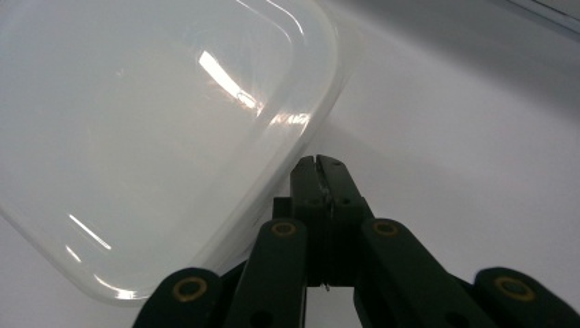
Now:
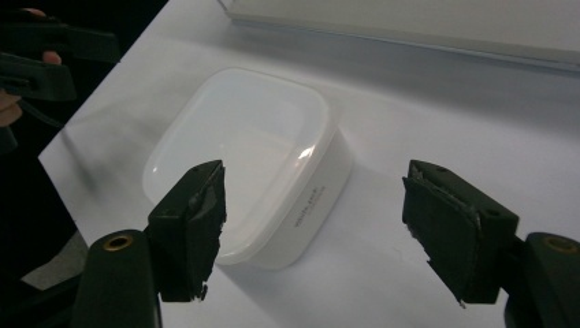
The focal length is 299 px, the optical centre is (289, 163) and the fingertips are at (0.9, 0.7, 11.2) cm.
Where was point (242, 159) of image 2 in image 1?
[165, 104]
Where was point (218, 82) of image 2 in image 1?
out of view
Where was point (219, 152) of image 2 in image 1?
[117, 83]
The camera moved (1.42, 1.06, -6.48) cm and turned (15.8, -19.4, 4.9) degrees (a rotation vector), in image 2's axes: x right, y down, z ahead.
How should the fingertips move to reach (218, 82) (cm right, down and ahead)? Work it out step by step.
Same point in image 1: out of view, so can't triangulate
Depth ≈ 21.7 cm
Right of the camera = (x − centre x) × depth / focal length = (218 − 289) × 21.7 / 299 = -5.2 cm
Down from the camera = (y − centre y) × depth / focal length = (82 − 163) × 21.7 / 299 = -5.9 cm
Offset = (right, down, depth) − fingertips = (-5.2, -5.9, 21.7) − (0.9, 0.7, 11.2) = (-6.1, -6.6, 10.5) cm
Between the fingers? no
